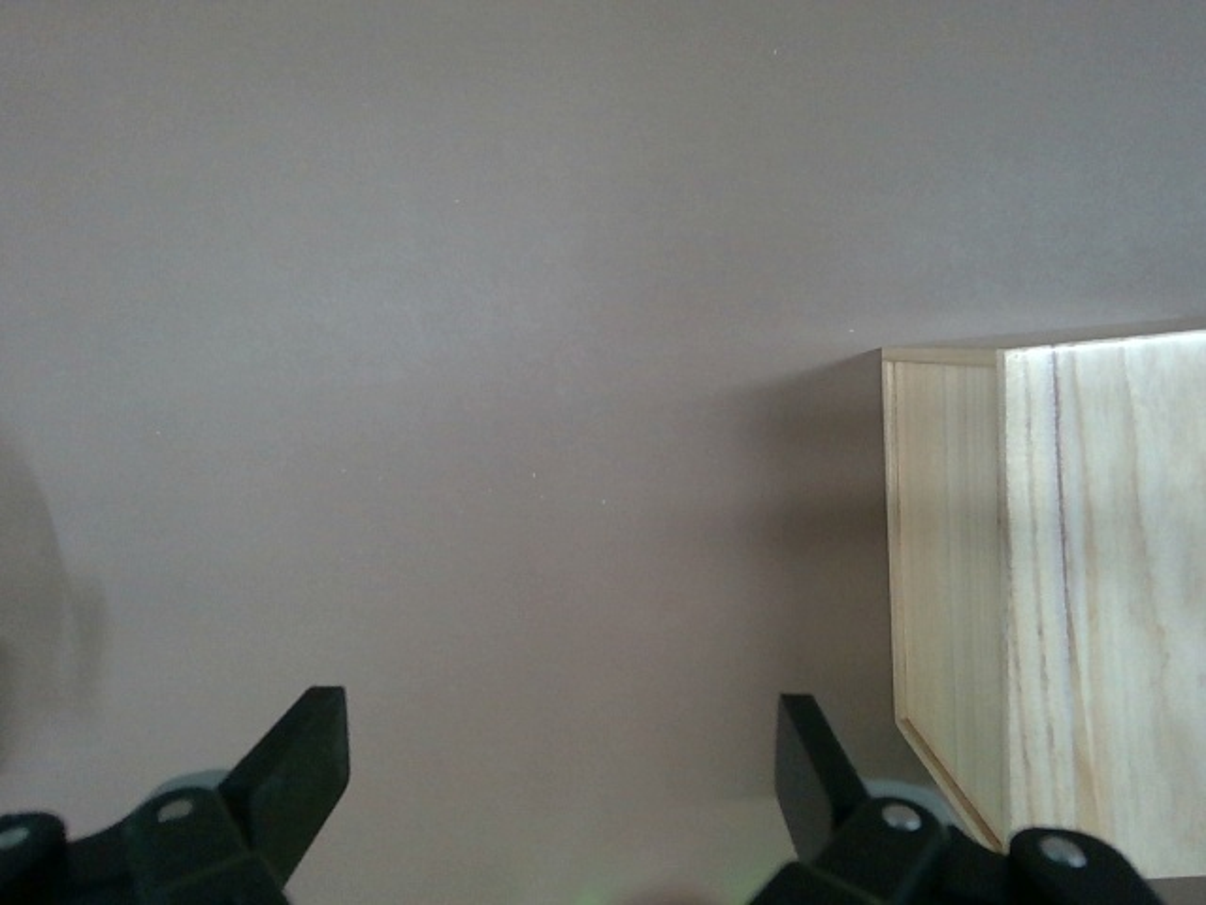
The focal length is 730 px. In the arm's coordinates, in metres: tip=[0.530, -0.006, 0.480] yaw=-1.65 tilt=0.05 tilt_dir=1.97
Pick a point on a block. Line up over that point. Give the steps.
Block: pixel (1048, 460)
Going straight down, the gripper lands at: (620, 469)
Error right in the image ≈ 0.257 m
Error up in the image ≈ 0.027 m
Image right, in the arm's axes = (cos(yaw), sin(yaw)) = (cos(-1.65), sin(-1.65)) = (-0.079, -0.997)
Image up, in the arm's axes = (-sin(yaw), cos(yaw)) = (0.997, -0.079)
Move = error right · image right + error up · image up = 0.257 · (-0.079, -0.997) + 0.027 · (0.997, -0.079) = (0.007, -0.258) m
Goal = tip + move = (0.530, -0.006) + (0.007, -0.258) = (0.537, -0.264) m
Length of the move = √(0.007² + (-0.258)²) = 0.258 m
Lined up before the move (within 0.02 m)? 0.258 ≥ 0.02, so no
